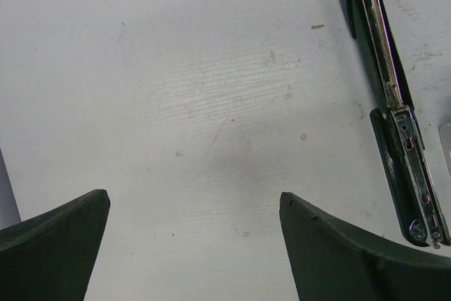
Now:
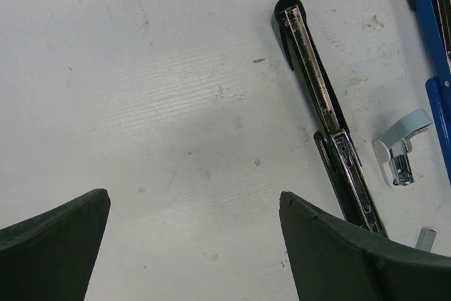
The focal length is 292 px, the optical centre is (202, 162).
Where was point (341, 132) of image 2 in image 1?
[404, 109]
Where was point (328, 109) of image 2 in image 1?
[391, 83]
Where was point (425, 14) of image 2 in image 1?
out of view
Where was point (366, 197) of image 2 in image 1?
[426, 186]
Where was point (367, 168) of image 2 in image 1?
[429, 155]
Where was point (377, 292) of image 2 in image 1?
on the gripper
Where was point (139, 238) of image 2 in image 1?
[170, 204]
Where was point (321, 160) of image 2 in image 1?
[375, 140]
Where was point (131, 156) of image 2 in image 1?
[172, 118]
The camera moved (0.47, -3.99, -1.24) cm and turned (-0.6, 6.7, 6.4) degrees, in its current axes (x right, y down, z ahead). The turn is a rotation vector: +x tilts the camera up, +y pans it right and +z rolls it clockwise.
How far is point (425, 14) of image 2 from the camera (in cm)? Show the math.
Same point in image 1: out of view, so can't triangulate
Estimated depth ≈ 28.0 cm
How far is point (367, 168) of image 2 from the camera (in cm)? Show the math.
Same point in image 1: (429, 155)
Lens distortion: small
Corrected for the turn = (429, 155) rotated by (0.6, -6.7, -6.4) degrees = (377, 131)
Disparity in y = 131 - 168 = -37 px
Pixels from centre = 131 - 162 = -31 px
Depth = (focal length · move down - pixels from centre · move ahead) / disparity = (292 · (-3.99) - (-31) · (-1.24)) / (-37) = (-1165.08 - 38.44) / (-37) = -1203.52 / (-37) = 32.5 cm
